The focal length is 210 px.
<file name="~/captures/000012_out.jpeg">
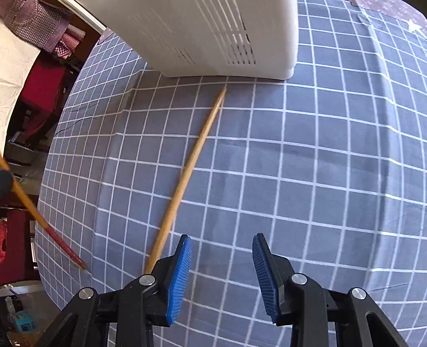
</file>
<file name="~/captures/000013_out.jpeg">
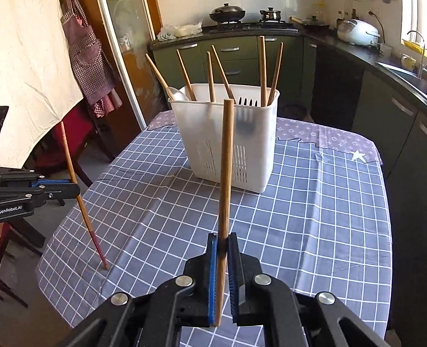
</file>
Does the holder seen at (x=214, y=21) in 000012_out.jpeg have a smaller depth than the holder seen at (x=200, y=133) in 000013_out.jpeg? yes
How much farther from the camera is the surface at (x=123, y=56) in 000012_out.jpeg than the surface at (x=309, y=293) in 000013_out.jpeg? 4.2 centimeters
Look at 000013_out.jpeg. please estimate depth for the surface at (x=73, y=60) approx. 91.4 centimeters
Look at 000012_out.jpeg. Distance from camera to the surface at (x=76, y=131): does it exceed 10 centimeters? yes
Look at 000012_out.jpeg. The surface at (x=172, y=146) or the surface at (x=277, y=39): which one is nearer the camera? the surface at (x=277, y=39)
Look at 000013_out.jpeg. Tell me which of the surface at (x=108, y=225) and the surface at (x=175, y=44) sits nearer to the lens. the surface at (x=108, y=225)
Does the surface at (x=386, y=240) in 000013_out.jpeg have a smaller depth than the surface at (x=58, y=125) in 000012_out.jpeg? yes
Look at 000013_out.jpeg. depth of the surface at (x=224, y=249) approx. 11.5 centimeters
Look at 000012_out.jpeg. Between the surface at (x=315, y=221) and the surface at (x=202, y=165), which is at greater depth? the surface at (x=202, y=165)
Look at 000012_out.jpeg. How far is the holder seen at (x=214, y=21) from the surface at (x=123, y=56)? approx. 20.8 centimeters
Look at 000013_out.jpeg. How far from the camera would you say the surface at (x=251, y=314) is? approx. 6.3 centimeters
